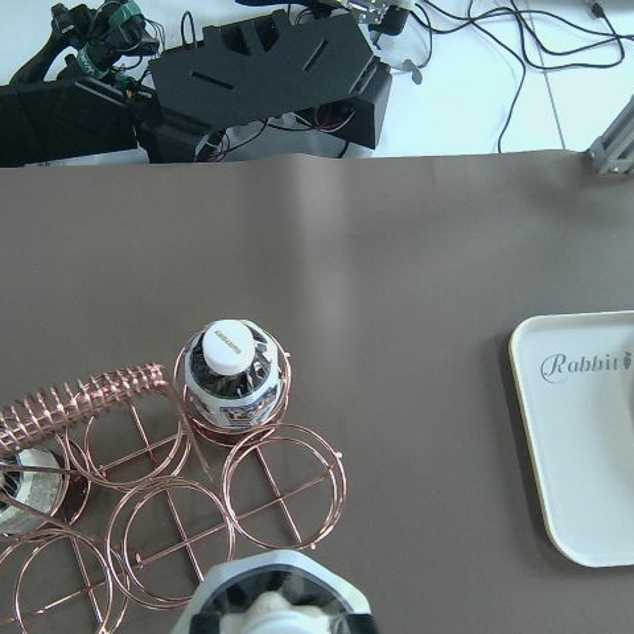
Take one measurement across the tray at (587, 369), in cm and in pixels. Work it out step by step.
Actual size ≈ 22.2 cm
Edge pixels: (585, 313), (585, 564)
Size in pixels = 564 − 313 = 251 px
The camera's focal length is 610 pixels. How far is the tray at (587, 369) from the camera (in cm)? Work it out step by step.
Depth = focal length × actual size / size in pixels = 610 × 22.2 / 251 = 54.0 cm
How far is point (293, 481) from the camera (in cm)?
52.6
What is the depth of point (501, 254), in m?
0.602
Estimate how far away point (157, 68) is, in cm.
74.2
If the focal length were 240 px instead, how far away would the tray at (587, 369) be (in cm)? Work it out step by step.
Depth = focal length × actual size / size in pixels = 240 × 22.2 / 251 = 21.2 cm
